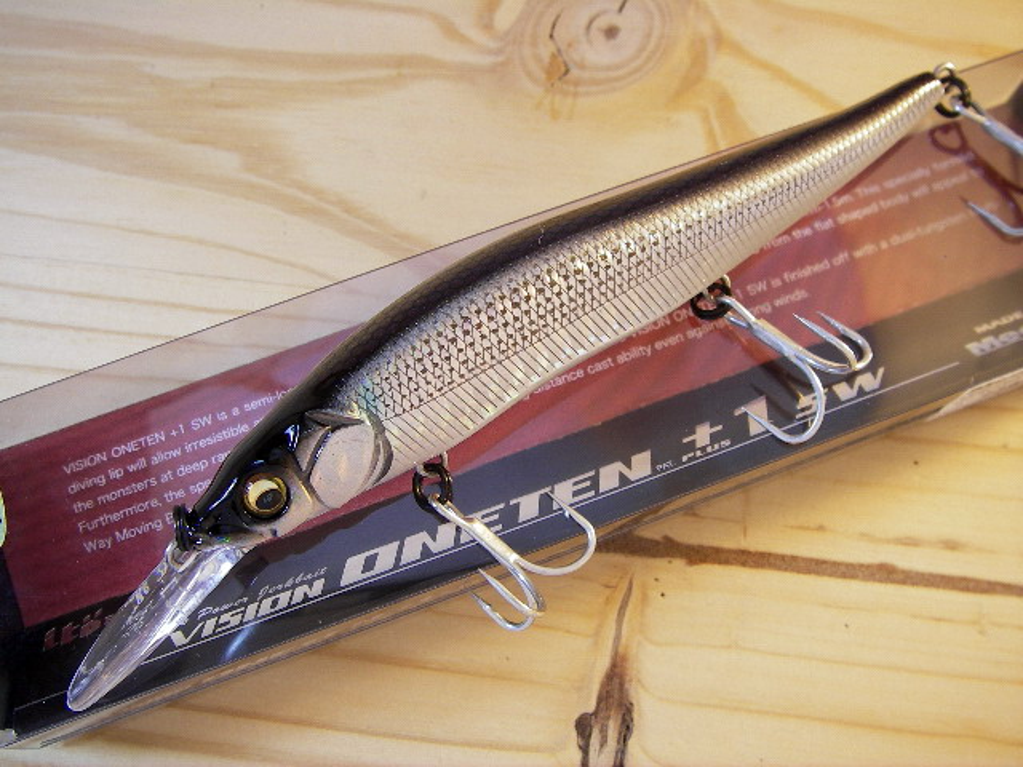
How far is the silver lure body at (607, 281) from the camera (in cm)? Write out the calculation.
Edges: (379, 424), (935, 81)
True span ≈ 8.1 cm
Apparent span = √((935 − 379)² + (424 − 81)²) = 653 px
Focal length ≈ 1300 px
Depth = focal length × true span ÷ apparent span = 1300 × 8.1 ÷ 653 = 16.1 cm
